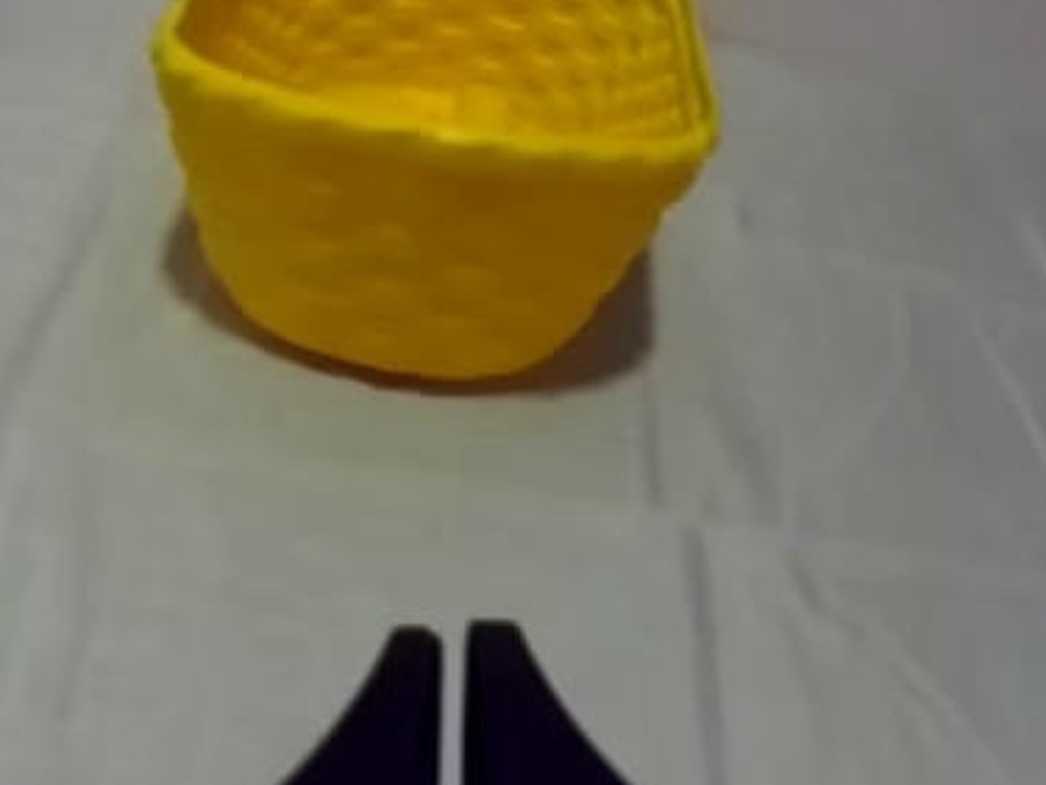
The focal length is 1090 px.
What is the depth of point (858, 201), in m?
0.526
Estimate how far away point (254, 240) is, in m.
0.329
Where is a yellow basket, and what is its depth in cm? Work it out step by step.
Position in the image: (474, 221)
Opposite edges: (179, 157), (702, 157)
Span in pixels = 702 - 179 = 523 px
True span ~ 16.0 cm
Distance from the camera = focal length * true span / span in pixels = 1090 * 16.0 / 523 = 33.3 cm
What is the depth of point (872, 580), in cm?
35.4
